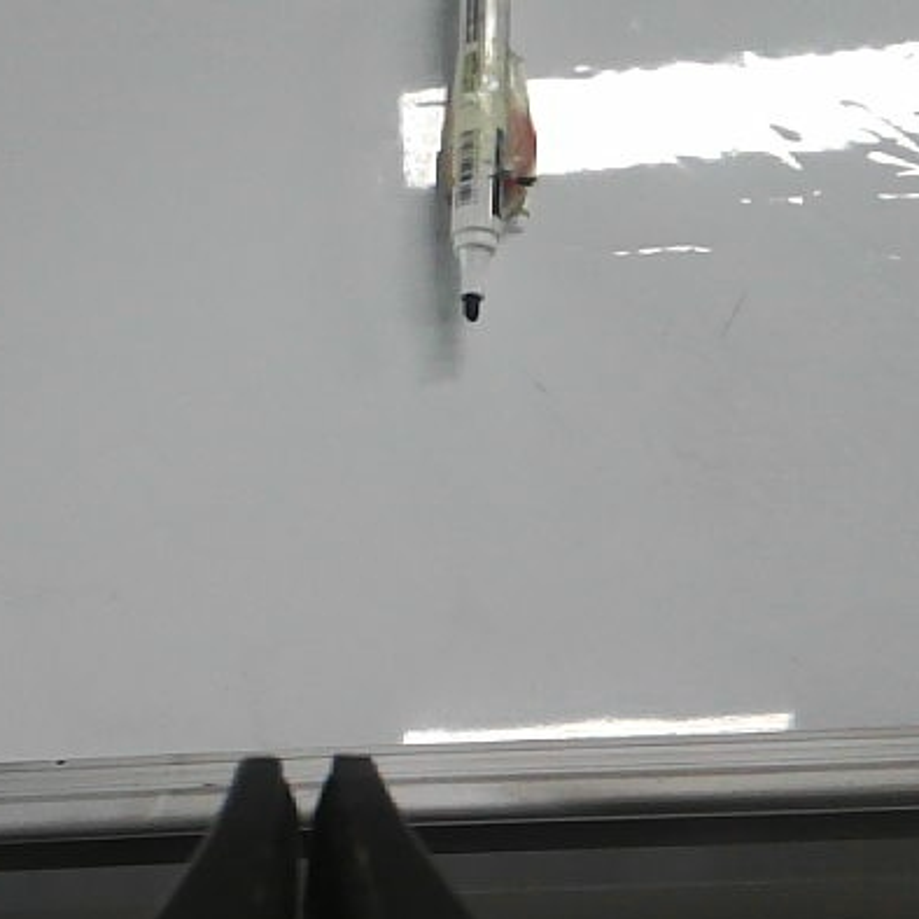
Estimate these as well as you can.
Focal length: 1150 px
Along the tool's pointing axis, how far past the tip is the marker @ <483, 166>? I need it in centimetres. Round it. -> Looks like 25 cm.
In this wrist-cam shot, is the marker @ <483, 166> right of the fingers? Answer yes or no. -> Yes.
